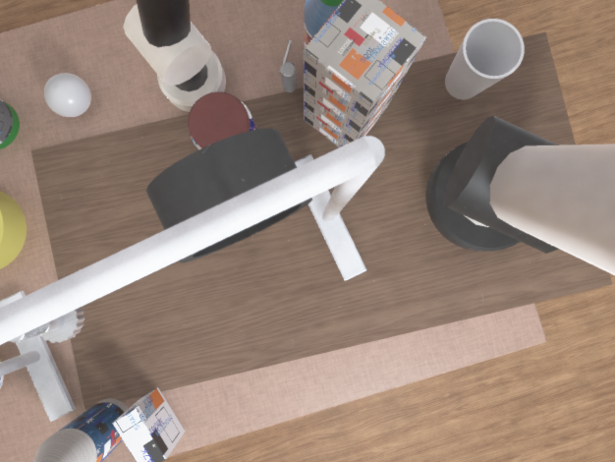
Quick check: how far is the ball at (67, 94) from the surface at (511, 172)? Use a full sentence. In the real scene, the ball at (67, 94) and the surface at (511, 172) are separated by 19.5 inches, point to point.
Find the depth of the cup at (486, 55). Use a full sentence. Along the camera's viewing axis, the cup at (486, 55) is 23.4 inches out.
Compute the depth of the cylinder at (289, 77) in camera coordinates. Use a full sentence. Measured from the camera, the cylinder at (289, 77) is 22.7 inches away.
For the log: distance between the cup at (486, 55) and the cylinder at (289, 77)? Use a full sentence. The cup at (486, 55) and the cylinder at (289, 77) sit about 9.4 inches from each other.
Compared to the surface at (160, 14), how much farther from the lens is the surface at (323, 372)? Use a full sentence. The offset in depth of the surface at (323, 372) relative to the surface at (160, 14) is 7.5 inches.
